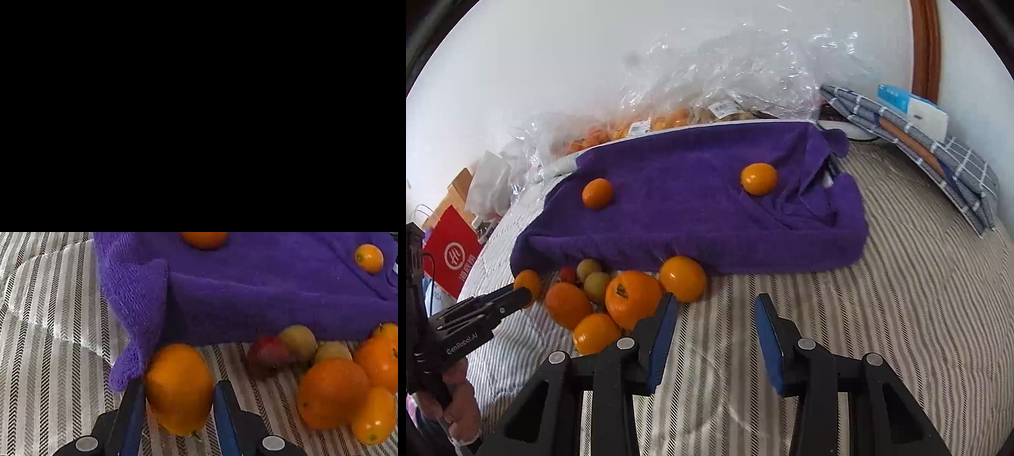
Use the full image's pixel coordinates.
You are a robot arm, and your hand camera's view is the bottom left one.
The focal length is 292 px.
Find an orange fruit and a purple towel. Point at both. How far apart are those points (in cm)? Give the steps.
Orange fruit: at (180, 388), depth ≈ 11.5 cm
Purple towel: at (278, 279), depth ≈ 22.0 cm
Offset in the image plane ≈ 9.7 cm
Depth offset = 22.0 − 11.5 = 10.5 cm
Distance = √(offset in the image plane² + depth offset²) = √(9.7² + 10.5²) = 14.3 cm
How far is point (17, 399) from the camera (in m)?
0.121
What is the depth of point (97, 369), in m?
0.143
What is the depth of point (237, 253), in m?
0.231
